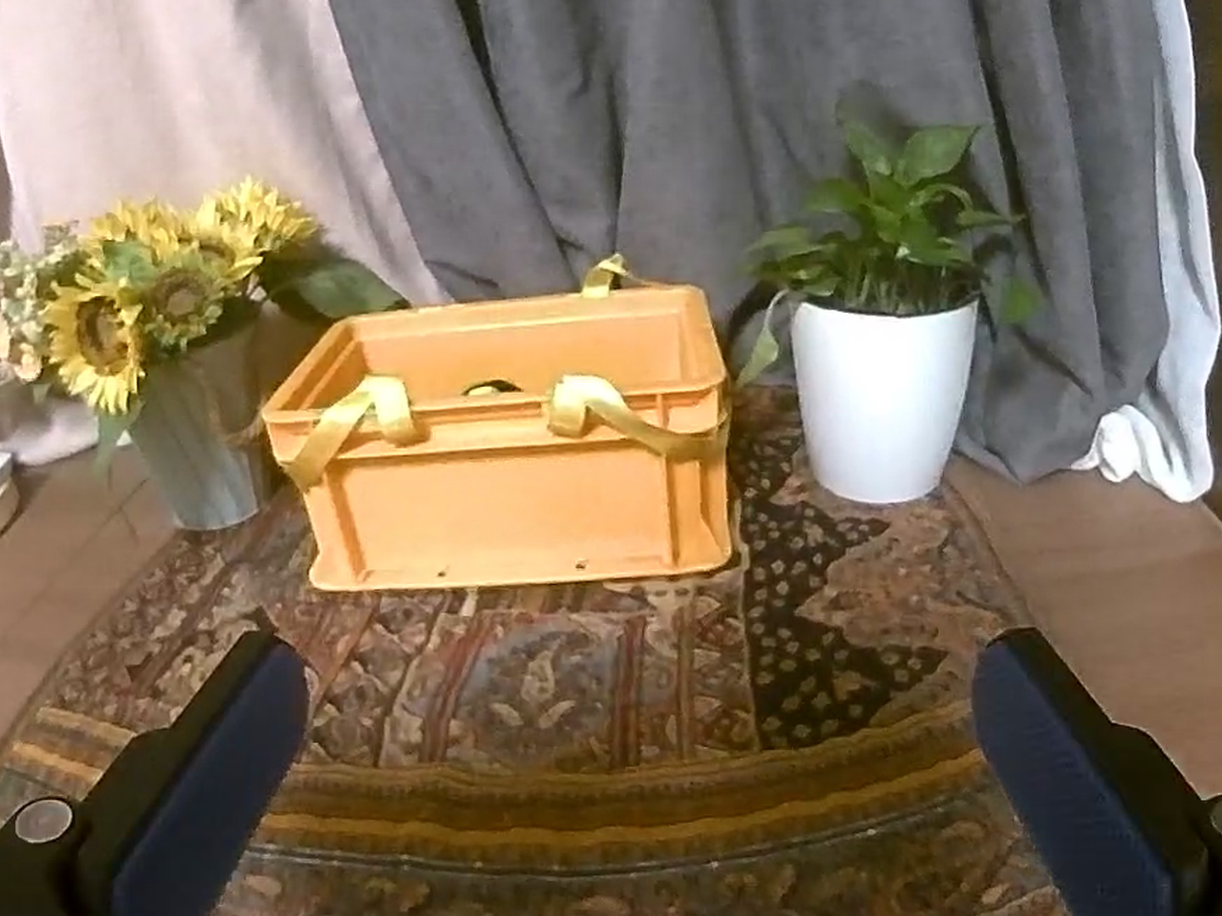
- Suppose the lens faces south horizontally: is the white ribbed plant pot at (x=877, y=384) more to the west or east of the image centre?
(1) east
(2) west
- 2
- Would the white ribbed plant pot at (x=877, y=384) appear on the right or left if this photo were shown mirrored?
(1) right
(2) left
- 2
